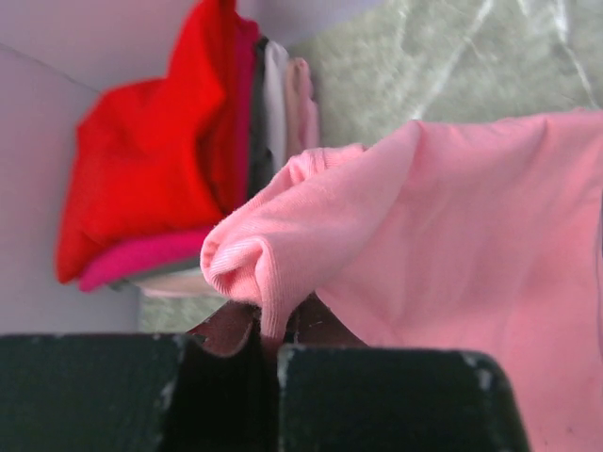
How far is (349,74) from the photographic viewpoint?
326mm

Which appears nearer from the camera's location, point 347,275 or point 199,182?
point 347,275

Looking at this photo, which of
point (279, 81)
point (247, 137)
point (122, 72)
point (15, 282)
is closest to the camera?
point (247, 137)

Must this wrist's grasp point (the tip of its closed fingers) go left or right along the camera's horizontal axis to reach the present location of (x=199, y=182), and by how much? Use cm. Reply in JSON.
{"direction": "left", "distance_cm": 5.4}

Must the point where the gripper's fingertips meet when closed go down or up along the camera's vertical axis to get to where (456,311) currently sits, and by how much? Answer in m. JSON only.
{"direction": "down", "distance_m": 0.025}

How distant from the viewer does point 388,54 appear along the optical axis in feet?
1.00

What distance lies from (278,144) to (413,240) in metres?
0.16

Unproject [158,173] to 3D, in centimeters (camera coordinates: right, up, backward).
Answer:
(-9.0, 3.5, -23.4)

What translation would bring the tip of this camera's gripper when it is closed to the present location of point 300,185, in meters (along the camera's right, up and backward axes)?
(0.006, 0.032, 0.026)

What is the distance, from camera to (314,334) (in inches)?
3.06

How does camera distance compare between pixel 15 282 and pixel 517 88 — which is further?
pixel 15 282

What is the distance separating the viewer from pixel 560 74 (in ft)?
0.76

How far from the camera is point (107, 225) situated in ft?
0.86

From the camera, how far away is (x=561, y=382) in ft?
0.63

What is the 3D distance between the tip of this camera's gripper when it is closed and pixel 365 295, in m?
0.04

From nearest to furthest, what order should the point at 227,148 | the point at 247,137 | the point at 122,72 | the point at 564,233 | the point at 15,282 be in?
1. the point at 564,233
2. the point at 227,148
3. the point at 247,137
4. the point at 15,282
5. the point at 122,72

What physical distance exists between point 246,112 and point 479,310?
0.20 metres

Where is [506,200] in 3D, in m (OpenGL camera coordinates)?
(0.104, 0.014, -0.184)

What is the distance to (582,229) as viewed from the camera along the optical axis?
19.0 cm

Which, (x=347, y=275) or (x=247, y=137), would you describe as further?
(x=247, y=137)

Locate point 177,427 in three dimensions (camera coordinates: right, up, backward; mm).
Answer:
(-12, -19, -35)

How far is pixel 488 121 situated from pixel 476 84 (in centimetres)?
3.0

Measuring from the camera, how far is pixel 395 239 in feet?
0.55

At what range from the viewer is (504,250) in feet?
0.63

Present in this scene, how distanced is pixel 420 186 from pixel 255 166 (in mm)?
143

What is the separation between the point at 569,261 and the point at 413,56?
0.627 ft

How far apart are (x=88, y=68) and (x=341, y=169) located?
1.429 ft
